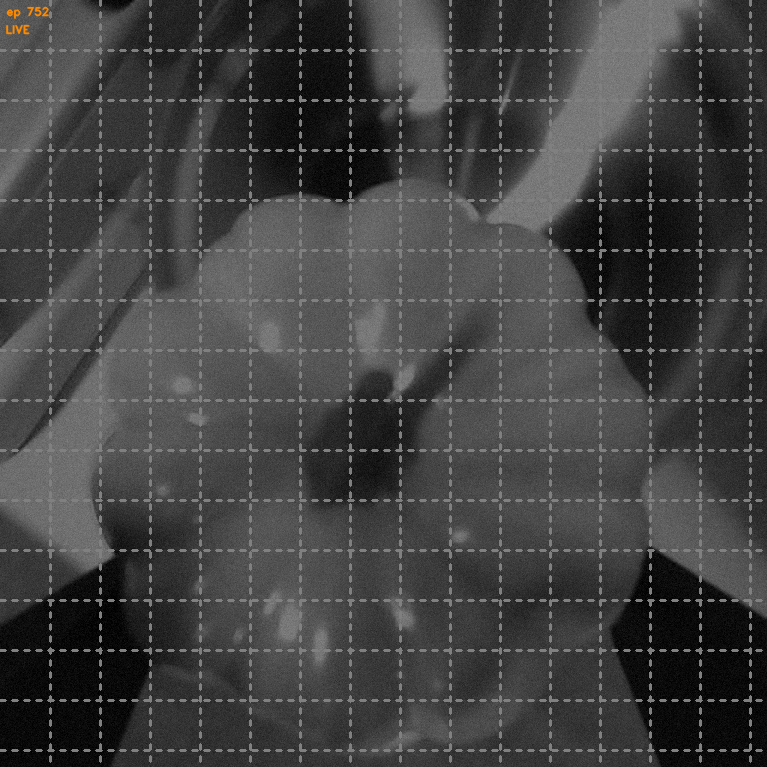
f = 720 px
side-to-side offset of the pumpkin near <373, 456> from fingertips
0.2 cm to the left
